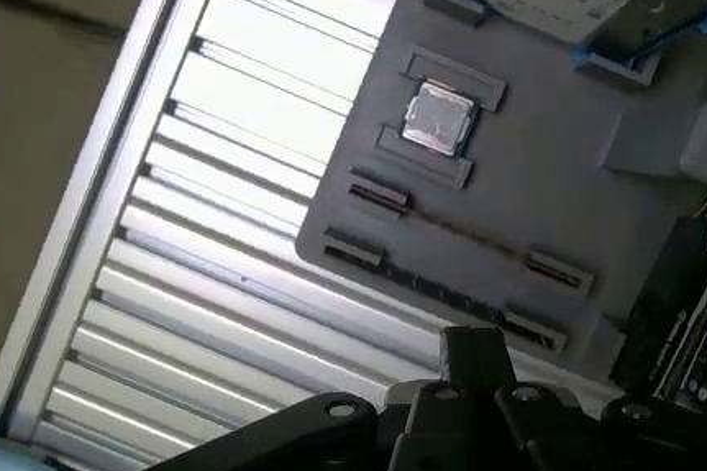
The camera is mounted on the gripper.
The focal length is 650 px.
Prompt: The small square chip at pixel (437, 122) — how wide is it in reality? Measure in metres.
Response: 0.035 m

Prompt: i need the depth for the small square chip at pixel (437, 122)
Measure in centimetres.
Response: 35.4 cm

